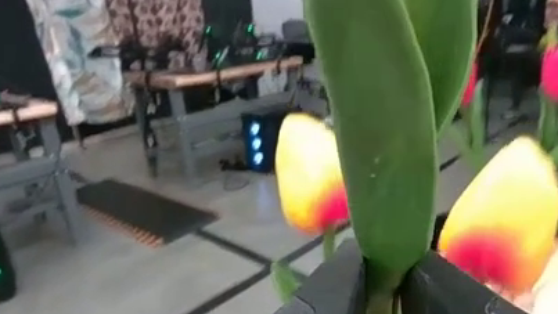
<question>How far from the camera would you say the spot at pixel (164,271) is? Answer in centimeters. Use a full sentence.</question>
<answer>Seen from the camera, the spot at pixel (164,271) lies at a depth of 240.8 cm.</answer>
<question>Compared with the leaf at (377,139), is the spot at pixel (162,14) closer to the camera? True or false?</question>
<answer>false</answer>
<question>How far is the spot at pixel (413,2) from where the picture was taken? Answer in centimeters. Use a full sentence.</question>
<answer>Seen from the camera, the spot at pixel (413,2) lies at a depth of 8.1 cm.</answer>
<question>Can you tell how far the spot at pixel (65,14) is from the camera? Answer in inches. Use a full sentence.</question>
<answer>Measured from the camera, the spot at pixel (65,14) is 177.1 in away.</answer>
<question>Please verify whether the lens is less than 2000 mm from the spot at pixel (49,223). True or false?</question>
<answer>false</answer>
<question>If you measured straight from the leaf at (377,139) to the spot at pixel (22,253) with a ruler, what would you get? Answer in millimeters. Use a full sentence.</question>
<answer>In the real scene, the leaf at (377,139) and the spot at pixel (22,253) are separated by 3133 mm, point to point.</answer>
